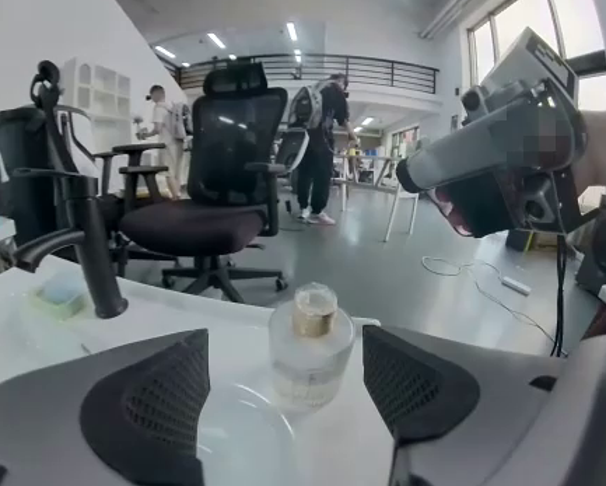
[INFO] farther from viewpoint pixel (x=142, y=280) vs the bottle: pixel (x=142, y=280)
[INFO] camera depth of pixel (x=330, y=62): 437 cm
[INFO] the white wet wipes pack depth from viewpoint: no white wet wipes pack in this image
